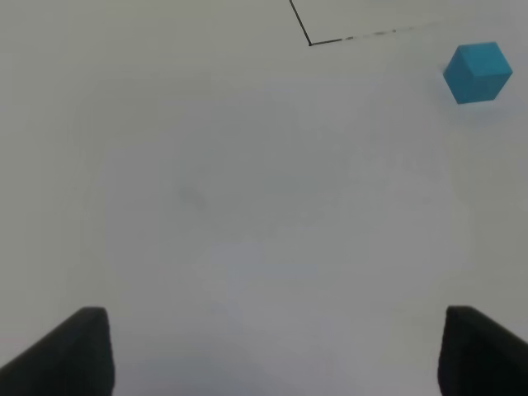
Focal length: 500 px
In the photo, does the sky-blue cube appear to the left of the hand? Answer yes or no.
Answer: No.
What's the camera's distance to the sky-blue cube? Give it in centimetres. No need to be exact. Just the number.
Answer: 46
